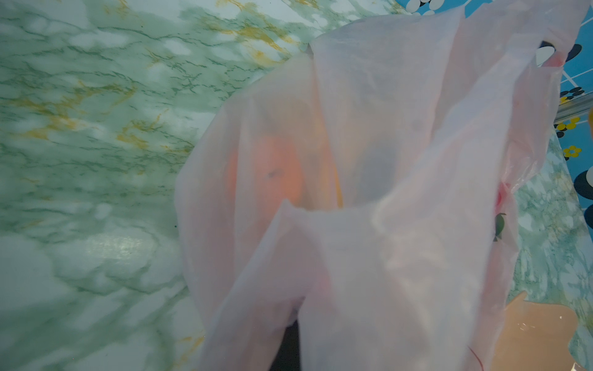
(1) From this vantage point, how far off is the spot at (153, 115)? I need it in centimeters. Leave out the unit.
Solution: 14.5
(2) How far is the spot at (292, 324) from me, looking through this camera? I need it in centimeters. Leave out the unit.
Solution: 7.1
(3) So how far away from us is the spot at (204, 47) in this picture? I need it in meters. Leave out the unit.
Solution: 0.174
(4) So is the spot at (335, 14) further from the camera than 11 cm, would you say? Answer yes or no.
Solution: yes
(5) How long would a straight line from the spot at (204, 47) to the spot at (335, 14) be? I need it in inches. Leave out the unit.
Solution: 6.9
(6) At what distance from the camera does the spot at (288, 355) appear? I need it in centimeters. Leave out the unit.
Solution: 6.3
